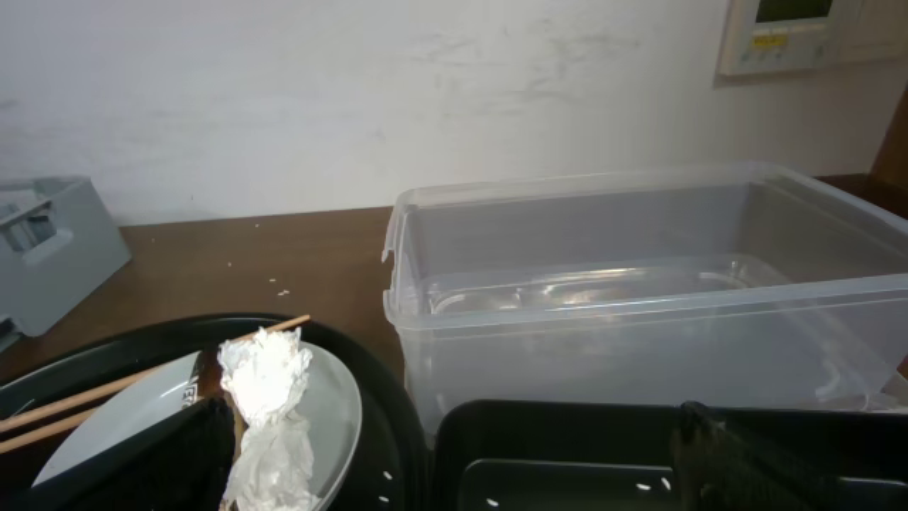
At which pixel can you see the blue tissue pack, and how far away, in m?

I can't tell, because I don't see any blue tissue pack.

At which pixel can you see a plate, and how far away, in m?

(335, 412), 0.310 m

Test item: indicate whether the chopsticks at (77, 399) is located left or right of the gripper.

left

